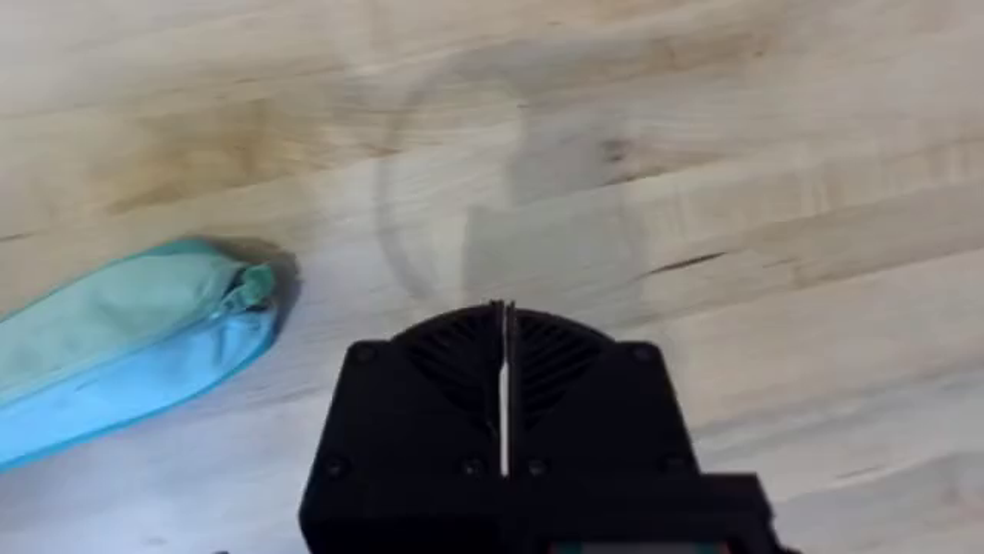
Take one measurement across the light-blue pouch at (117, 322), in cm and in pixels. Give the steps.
Real size: about 8.1 cm
Opposite edges: (97, 272), (154, 413)
Size in the image = sqrt((154 - 97)^2 + (413 - 272)^2) = 152 px
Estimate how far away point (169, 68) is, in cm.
31.3
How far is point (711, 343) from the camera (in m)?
0.37
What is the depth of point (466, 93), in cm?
32.8
